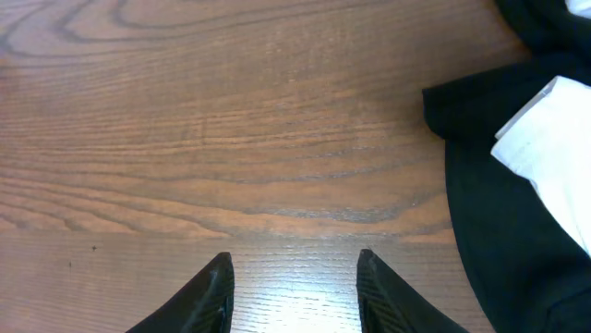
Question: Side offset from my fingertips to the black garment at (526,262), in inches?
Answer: Best guess: 5.7 inches to the right.

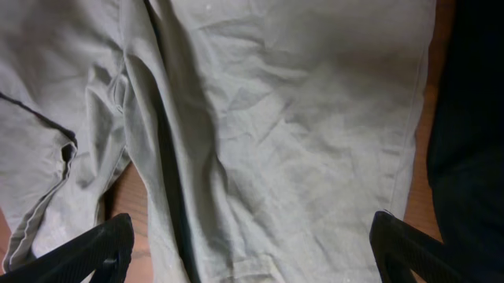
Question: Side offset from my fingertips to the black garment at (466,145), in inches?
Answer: Best guess: 6.5 inches to the right.

